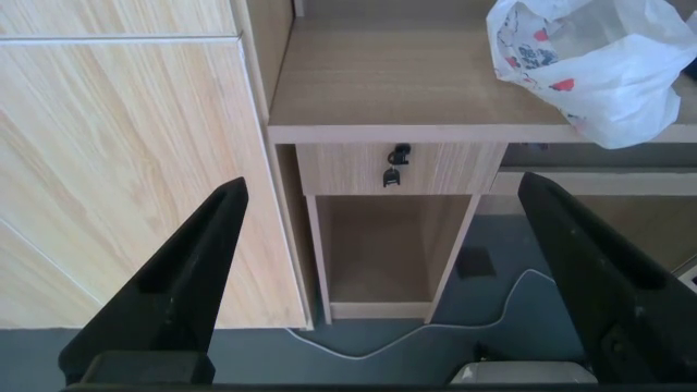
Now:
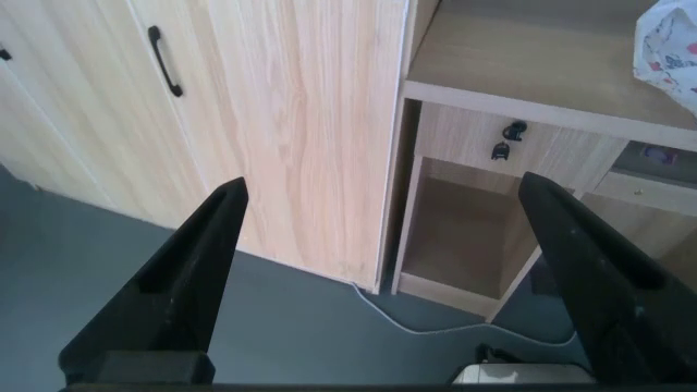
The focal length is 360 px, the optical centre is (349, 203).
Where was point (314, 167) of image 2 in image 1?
hidden
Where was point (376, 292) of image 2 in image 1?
[310, 328]
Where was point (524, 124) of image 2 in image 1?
[407, 146]
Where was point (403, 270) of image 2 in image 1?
[331, 300]
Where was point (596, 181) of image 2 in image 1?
[489, 183]
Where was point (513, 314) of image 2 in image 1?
[448, 307]
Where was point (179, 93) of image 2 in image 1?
out of view
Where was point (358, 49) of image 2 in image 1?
[201, 102]
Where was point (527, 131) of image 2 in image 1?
[412, 152]
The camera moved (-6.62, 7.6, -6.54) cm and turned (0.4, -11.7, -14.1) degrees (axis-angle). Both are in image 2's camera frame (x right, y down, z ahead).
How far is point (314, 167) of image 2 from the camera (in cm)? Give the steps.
In image 1: hidden, so can't triangulate
Depth by eye ~ 71.4 cm
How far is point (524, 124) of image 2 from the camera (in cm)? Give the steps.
In image 1: (407, 146)
Lens distortion: small
With the camera's turn undone = (407, 146) rotated by (-0.4, 11.7, 14.1) degrees = (498, 171)
Shift in y = 171 - 124 = 47 px
Pixels from centre = 171 - 203 = -32 px
Depth = (focal length * move down - pixels from centre * move ahead) / shift = (360 * 7.6 - (-32) * (-6.54)) / 47 = (2736 - 209.28) / 47 = 2526.72 / 47 = 53.8 cm
